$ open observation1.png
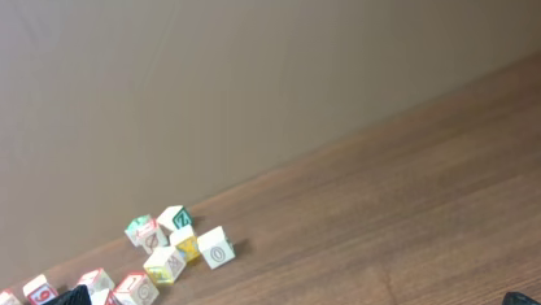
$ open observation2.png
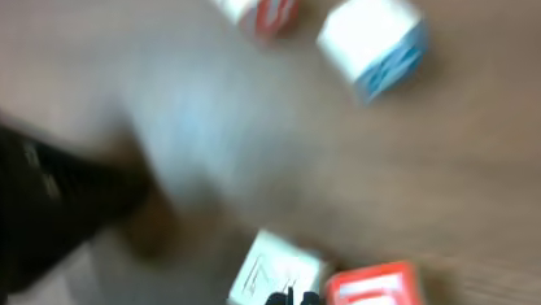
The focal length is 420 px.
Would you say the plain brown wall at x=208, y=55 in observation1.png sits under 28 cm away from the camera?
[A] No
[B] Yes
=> [A] No
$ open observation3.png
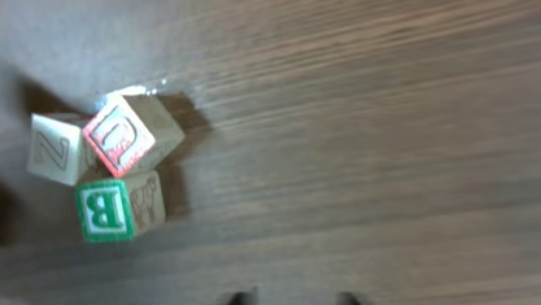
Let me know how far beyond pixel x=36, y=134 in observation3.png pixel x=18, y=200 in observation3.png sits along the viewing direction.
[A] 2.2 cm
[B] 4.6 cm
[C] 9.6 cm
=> [B] 4.6 cm
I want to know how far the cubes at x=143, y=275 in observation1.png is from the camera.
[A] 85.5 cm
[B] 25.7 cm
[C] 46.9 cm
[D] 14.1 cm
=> [C] 46.9 cm
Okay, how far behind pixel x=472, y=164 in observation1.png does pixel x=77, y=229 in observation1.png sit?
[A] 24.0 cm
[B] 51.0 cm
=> [A] 24.0 cm
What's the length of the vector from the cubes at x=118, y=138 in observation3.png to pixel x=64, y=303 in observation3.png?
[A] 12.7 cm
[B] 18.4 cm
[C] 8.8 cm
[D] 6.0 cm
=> [A] 12.7 cm
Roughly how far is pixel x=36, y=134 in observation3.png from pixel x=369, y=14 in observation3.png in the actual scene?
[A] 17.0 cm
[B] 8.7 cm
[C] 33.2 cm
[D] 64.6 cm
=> [A] 17.0 cm
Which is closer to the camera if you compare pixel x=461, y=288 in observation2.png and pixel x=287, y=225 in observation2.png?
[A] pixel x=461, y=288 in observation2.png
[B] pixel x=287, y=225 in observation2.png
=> [A] pixel x=461, y=288 in observation2.png
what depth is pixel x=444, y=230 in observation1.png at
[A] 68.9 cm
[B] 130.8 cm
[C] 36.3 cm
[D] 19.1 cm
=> [C] 36.3 cm
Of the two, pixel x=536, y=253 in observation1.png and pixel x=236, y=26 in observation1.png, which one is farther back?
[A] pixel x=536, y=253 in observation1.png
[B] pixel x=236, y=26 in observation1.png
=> [B] pixel x=236, y=26 in observation1.png
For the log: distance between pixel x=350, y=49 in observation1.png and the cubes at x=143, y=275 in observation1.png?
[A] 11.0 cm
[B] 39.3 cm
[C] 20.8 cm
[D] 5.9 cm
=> [B] 39.3 cm
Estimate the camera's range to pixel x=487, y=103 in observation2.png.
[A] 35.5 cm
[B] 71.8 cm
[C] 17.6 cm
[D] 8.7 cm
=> [C] 17.6 cm
